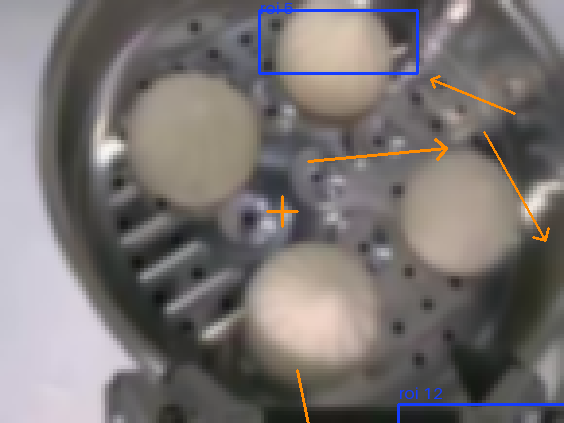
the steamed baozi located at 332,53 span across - 7.0 centimetres.
